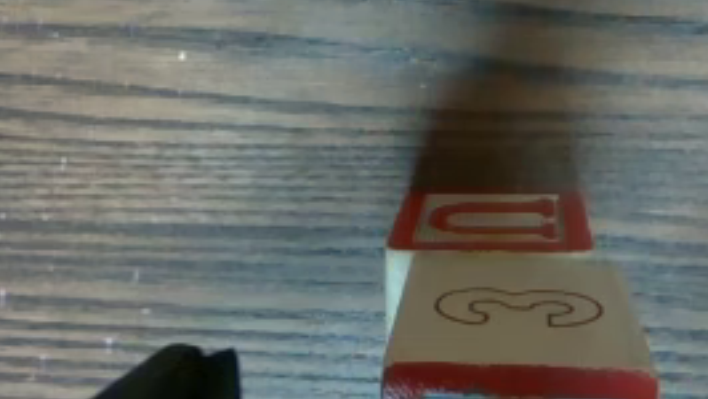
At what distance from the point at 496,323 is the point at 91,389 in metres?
0.098

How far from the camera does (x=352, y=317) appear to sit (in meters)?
0.160

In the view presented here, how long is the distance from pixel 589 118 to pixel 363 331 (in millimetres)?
56

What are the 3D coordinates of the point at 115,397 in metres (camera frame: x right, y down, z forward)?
(-0.021, 0.018, 0.084)

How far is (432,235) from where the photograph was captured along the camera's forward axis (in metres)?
0.130

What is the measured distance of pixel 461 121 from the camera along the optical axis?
0.147m

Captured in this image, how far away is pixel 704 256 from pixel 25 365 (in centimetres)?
12.5

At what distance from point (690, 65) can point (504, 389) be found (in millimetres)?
73

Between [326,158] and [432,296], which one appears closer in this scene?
[432,296]

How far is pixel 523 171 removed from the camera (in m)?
0.147

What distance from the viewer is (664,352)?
0.501 ft

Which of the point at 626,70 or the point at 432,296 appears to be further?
the point at 626,70

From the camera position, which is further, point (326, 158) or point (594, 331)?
point (326, 158)

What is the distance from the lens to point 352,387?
0.540 feet

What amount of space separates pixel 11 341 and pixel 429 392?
0.106 meters

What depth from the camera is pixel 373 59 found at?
0.479ft

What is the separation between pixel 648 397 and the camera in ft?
0.293

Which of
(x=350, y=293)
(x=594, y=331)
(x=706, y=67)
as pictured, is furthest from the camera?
(x=350, y=293)

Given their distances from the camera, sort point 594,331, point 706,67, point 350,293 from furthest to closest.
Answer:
1. point 350,293
2. point 706,67
3. point 594,331

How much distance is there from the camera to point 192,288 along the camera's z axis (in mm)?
164

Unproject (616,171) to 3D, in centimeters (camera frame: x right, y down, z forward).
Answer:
(4.5, -0.5, 14.5)

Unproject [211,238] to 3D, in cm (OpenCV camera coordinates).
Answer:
(-2.4, 0.6, 16.1)

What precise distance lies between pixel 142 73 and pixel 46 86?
17mm
